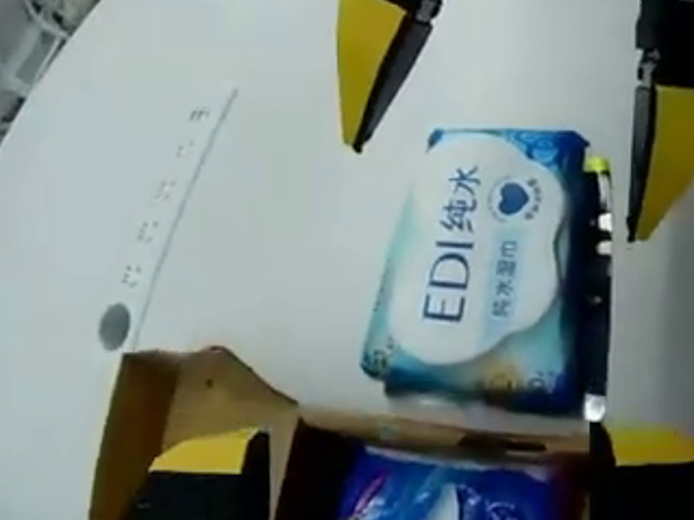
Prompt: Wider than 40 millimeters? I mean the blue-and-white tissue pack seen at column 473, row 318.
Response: yes

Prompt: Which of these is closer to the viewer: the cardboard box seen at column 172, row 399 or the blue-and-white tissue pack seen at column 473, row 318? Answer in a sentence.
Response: The blue-and-white tissue pack is closest.

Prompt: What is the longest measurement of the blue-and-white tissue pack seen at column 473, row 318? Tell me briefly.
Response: About 126 millimeters.

